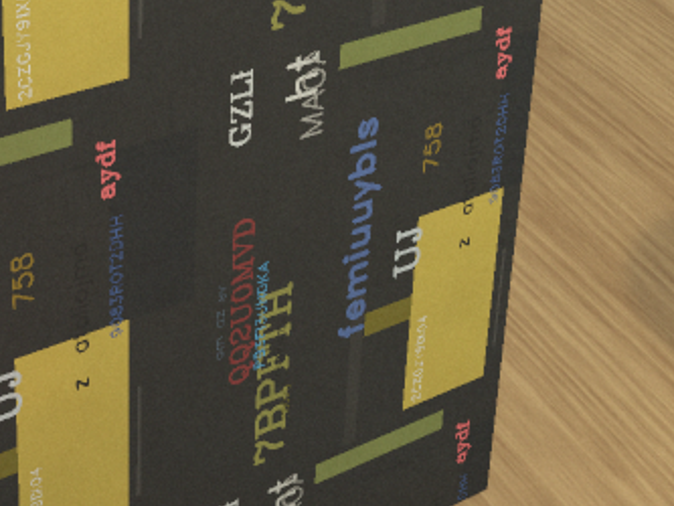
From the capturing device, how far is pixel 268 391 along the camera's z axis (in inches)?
19.26

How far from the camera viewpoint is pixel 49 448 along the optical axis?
0.45 meters

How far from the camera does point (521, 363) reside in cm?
63.0

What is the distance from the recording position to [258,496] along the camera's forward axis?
1.650 ft

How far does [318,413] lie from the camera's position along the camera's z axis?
19.89 inches

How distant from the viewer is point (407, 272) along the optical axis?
505mm

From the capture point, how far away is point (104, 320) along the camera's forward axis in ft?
1.46

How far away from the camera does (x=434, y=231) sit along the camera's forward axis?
50.5 centimetres

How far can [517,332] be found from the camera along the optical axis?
646 mm
